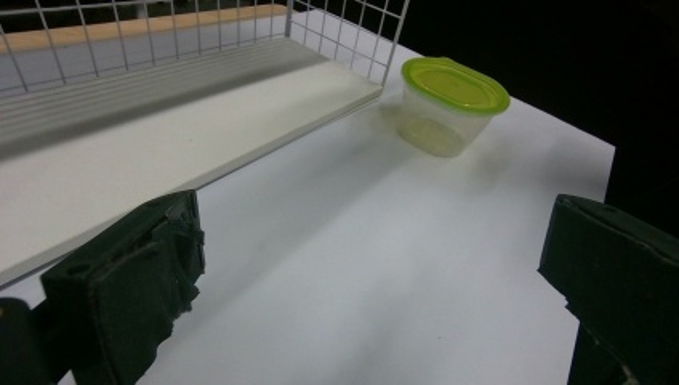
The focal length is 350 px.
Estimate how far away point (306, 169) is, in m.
0.287
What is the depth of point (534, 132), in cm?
42.1
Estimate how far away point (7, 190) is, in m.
0.199
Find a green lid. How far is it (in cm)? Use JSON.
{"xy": [437, 76], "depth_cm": 34.2}
